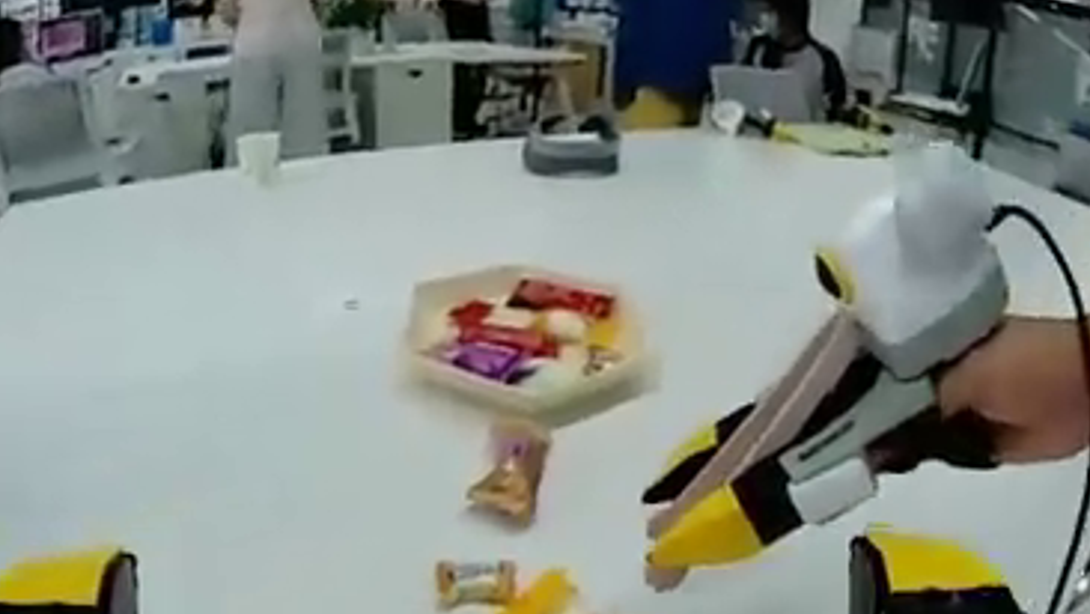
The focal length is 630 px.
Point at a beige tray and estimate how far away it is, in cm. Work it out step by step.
Pixel: (442, 293)
Edge pixels: (409, 321), (650, 361)
Apparent span = √((650 − 409)² + (361 − 321)²) = 244 px
True span ≈ 20.3 cm
Distance = focal length × true span / apparent span = 630 × 20.3 / 244 = 52.4 cm
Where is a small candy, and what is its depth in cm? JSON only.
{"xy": [460, 582], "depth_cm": 29.9}
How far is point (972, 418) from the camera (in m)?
0.19
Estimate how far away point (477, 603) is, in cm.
29.3
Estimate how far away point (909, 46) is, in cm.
451.4
